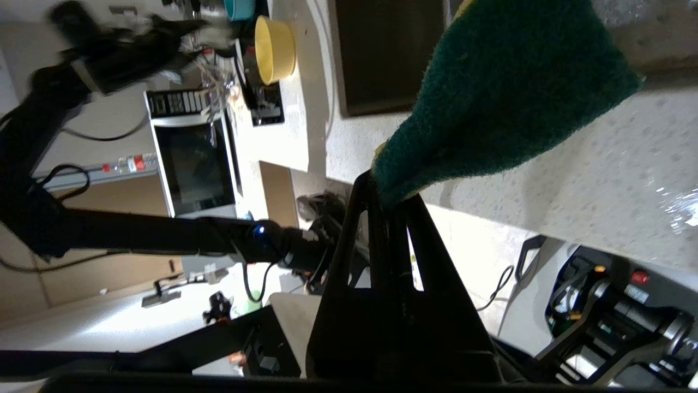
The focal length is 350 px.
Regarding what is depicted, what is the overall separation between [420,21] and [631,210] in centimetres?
46.9

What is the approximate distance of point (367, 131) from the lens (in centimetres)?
47.6

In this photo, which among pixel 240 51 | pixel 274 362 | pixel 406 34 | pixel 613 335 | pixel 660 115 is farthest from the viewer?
pixel 240 51

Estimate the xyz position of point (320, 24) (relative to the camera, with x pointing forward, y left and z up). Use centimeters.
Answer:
(53.2, 4.5, 26.1)

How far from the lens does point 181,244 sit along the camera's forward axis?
572 mm

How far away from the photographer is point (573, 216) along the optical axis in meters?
0.246

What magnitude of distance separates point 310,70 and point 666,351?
986mm

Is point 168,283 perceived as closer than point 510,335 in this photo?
No

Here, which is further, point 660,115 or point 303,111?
point 303,111

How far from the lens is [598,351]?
0.822 metres

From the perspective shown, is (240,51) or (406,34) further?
(240,51)

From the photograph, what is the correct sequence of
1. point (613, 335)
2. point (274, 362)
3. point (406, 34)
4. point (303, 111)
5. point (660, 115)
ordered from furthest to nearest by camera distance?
point (613, 335)
point (303, 111)
point (406, 34)
point (274, 362)
point (660, 115)

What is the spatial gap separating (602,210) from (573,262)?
81.0cm

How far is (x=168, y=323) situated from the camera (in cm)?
304.6

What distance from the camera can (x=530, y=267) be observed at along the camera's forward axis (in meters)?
1.024

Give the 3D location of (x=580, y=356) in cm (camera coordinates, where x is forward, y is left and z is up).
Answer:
(84.9, -56.0, -38.6)

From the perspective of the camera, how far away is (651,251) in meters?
0.207

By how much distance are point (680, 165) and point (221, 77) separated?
1.298m

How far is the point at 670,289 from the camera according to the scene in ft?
2.400

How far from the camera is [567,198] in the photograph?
246 mm

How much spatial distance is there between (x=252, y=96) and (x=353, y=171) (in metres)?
0.612

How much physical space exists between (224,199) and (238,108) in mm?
510

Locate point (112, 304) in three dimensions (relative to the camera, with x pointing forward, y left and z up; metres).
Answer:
(3.116, 2.111, -0.951)
